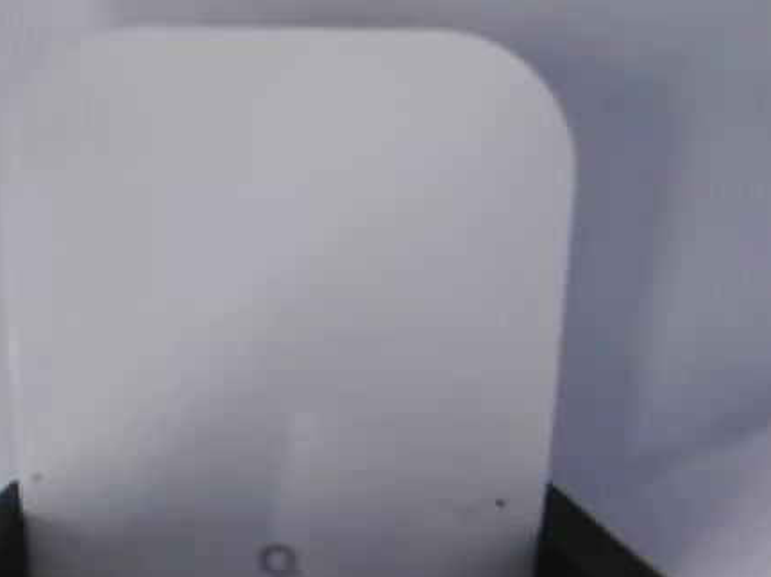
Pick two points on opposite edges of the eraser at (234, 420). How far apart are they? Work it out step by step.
Physical size ≈ 6.0 cm
Opposite edges: (16, 420), (551, 420)
Apparent size = 551 − 16 = 535 px
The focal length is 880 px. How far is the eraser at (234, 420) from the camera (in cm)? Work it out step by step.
Distance = focal length × physical size ÷ apparent size = 880 × 6.0 ÷ 535 = 9.9 cm
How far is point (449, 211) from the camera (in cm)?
9.2
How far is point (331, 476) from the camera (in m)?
0.100
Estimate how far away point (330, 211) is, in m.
0.092
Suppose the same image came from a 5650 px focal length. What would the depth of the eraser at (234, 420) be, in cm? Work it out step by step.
Distance = focal length × physical size ÷ apparent size = 5650 × 6.0 ÷ 535 = 63.4 cm
